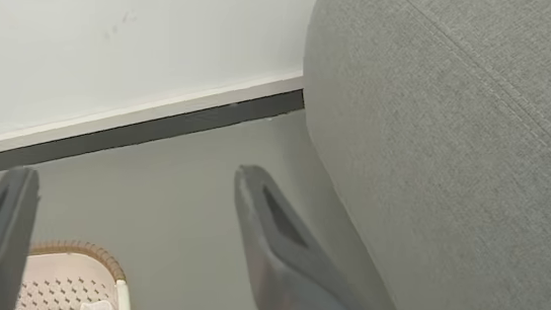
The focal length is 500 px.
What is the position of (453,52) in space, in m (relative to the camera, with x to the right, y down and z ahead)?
(0.105, -0.062, 0.338)

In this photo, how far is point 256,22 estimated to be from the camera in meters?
0.67

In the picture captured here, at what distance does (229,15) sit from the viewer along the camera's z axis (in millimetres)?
652

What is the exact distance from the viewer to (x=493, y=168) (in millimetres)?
294

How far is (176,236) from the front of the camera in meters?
0.61

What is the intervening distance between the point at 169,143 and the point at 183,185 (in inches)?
3.86

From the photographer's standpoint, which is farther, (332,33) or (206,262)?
(206,262)

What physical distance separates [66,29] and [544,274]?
1.860ft

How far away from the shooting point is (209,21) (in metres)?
0.65

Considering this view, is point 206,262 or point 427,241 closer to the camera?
point 427,241

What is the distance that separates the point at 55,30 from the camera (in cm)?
60.6

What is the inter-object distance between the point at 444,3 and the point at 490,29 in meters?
0.05

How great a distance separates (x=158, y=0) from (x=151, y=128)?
19.8cm

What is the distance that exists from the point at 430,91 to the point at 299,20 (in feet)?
1.21

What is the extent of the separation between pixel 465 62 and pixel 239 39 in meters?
0.40

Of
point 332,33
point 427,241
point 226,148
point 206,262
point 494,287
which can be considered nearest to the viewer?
point 494,287

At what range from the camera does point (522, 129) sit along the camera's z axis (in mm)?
285

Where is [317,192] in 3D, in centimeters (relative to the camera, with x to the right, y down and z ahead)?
(4.9, 4.8, 65.4)

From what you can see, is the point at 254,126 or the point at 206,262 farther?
the point at 254,126

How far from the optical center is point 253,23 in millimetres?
668

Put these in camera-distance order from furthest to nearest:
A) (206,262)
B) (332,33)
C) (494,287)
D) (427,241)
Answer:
1. (206,262)
2. (332,33)
3. (427,241)
4. (494,287)

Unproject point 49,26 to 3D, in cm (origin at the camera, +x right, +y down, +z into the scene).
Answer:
(-29.0, -16.8, 60.1)

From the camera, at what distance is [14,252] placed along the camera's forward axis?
0.270 ft
